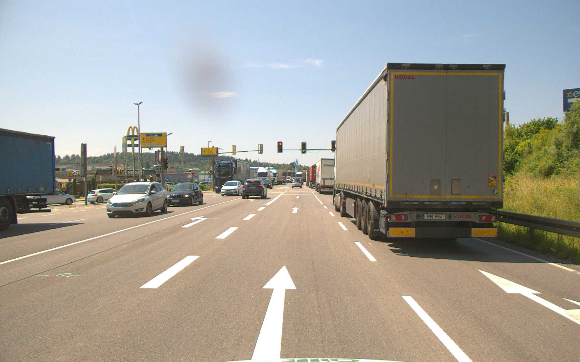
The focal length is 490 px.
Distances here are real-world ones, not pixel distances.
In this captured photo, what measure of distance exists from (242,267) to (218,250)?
2068mm

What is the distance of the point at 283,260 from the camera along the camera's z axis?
30.9 feet

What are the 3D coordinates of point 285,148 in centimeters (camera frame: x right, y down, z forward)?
(-113, -343, 6015)

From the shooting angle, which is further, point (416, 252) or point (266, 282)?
point (416, 252)

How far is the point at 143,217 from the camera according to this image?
20.1 meters

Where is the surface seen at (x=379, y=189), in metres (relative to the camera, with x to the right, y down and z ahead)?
(1.98, 0.25, 11.42)

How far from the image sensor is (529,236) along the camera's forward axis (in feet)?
40.5

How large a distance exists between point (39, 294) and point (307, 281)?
3726 millimetres

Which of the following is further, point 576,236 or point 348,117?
point 348,117

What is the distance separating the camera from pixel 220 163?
61.9 m

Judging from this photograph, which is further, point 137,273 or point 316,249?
point 316,249

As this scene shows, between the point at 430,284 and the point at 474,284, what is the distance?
703mm

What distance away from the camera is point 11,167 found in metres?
16.0

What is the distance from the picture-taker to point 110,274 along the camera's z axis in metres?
7.86

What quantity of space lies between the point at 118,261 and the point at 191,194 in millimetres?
21787

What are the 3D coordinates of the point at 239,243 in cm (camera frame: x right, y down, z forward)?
(-134, 152, 1190)

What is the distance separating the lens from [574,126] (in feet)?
132

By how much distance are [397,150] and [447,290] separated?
3.70 m

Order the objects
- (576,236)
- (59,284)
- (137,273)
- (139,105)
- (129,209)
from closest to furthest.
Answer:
(59,284)
(137,273)
(576,236)
(129,209)
(139,105)

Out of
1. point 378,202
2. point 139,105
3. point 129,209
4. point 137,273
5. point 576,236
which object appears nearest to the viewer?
point 137,273

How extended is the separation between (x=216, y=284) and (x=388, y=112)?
5.43 m

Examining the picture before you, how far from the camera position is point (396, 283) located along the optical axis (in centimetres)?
749

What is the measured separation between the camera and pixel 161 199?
23000 millimetres
